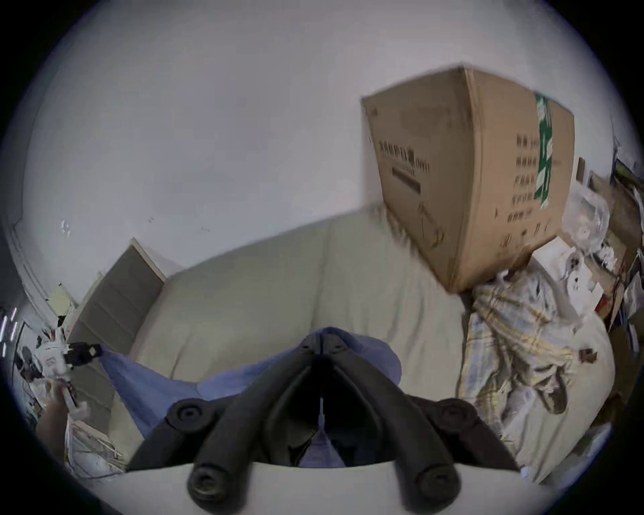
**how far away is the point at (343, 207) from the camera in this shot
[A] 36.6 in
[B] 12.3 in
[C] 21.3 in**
[A]

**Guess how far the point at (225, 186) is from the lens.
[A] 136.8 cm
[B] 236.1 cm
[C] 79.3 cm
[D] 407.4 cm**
[C]

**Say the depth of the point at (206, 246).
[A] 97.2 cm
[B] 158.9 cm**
[A]

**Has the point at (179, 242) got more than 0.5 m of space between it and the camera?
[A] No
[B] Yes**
[B]

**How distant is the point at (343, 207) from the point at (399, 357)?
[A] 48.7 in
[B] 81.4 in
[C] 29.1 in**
[C]

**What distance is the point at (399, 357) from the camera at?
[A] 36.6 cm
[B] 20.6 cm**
[A]

